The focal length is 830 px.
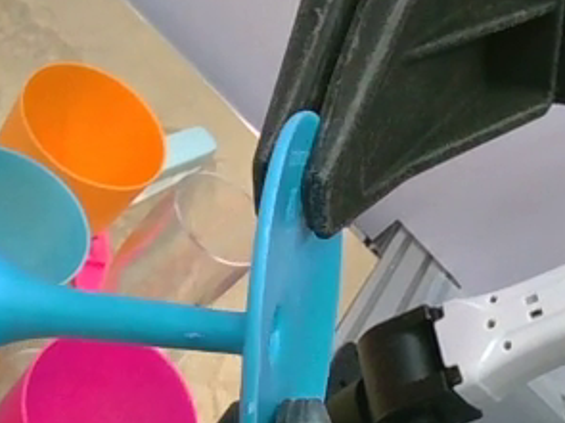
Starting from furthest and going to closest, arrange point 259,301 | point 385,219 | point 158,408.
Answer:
point 385,219, point 158,408, point 259,301

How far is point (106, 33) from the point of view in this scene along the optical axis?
0.768m

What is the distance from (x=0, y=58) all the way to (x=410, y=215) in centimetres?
42.1

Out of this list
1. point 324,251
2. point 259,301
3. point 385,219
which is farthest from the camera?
point 385,219

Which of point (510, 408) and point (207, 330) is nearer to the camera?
point (207, 330)

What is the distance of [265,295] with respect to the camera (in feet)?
0.405

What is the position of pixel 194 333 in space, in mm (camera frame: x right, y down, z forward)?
(-15, 20, 137)

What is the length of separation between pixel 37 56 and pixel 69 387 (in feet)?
1.273

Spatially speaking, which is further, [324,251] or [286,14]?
[286,14]

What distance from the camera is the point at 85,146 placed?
486 millimetres

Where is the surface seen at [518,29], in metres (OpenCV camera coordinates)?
(0.052, -0.040, 0.183)

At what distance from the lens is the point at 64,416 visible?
0.394 meters

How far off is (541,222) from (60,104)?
0.501 meters

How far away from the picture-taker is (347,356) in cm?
69.1

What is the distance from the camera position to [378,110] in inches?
5.84

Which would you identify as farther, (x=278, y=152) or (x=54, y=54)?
(x=54, y=54)

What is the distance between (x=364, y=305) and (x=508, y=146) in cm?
20.1

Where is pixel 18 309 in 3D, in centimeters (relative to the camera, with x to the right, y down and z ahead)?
(-4.4, 1.7, 14.0)

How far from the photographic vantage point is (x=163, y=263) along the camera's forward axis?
64.1cm

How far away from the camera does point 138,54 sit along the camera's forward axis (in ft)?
2.559

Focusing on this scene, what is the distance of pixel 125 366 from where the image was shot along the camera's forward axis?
38.4cm

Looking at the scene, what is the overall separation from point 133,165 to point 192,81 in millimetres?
346

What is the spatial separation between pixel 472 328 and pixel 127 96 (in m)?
0.258
